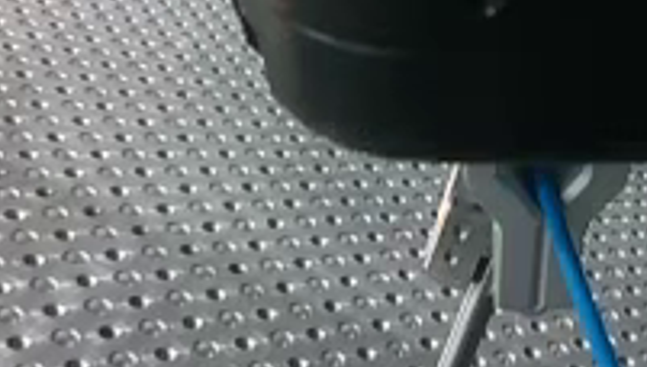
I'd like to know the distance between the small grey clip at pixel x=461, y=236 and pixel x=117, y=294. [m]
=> 0.177
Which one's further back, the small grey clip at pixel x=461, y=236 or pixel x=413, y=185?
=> pixel x=413, y=185
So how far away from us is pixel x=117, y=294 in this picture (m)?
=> 0.360
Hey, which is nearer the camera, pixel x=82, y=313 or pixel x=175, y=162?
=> pixel x=82, y=313
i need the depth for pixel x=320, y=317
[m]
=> 0.375
